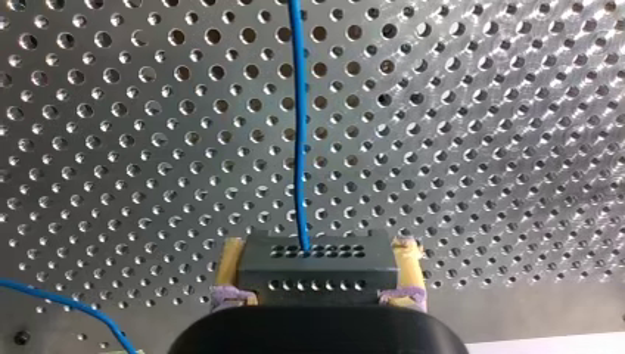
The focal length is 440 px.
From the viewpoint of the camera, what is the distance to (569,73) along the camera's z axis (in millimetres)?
275

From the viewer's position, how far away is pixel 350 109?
274mm

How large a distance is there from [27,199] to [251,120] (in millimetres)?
153

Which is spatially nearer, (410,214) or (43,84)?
(43,84)

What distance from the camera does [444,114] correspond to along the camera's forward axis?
28.1 centimetres

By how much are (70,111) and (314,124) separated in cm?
14.4

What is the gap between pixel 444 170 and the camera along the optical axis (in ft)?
0.984

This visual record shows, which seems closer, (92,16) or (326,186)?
(92,16)

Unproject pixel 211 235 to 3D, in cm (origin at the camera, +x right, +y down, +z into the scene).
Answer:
(-7.1, 3.2, 30.8)

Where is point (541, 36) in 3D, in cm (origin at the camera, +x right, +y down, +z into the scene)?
(13.4, -9.0, 26.3)

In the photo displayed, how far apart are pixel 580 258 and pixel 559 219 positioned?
1.76 inches

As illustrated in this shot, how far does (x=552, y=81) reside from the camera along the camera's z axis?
0.909ft

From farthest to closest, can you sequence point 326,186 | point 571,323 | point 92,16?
point 571,323 → point 326,186 → point 92,16

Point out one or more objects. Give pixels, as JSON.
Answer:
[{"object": "dark grey connector", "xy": [313, 261]}, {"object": "blue cable", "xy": [301, 111]}]

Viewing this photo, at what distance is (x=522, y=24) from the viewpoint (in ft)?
0.862

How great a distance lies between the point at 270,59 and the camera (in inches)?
10.12

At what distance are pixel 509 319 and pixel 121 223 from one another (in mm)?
311

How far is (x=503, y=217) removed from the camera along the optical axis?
324 millimetres
